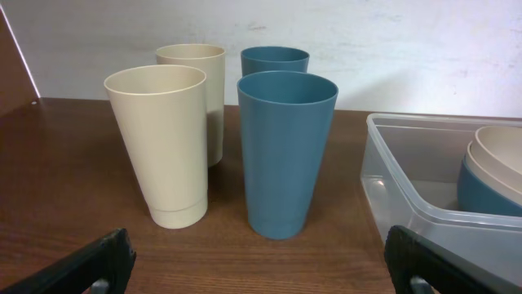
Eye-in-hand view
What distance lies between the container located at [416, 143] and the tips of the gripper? about 13.6 in
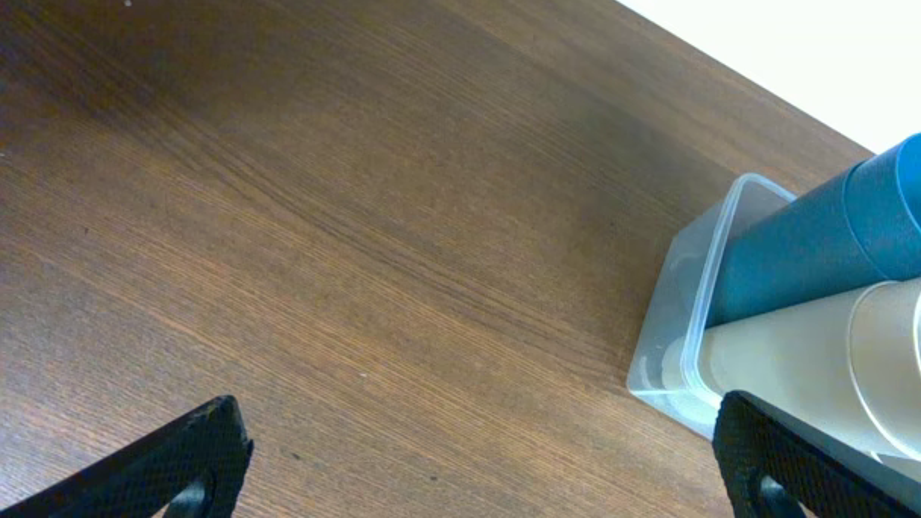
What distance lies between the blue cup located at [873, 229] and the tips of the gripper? about 10.9 in
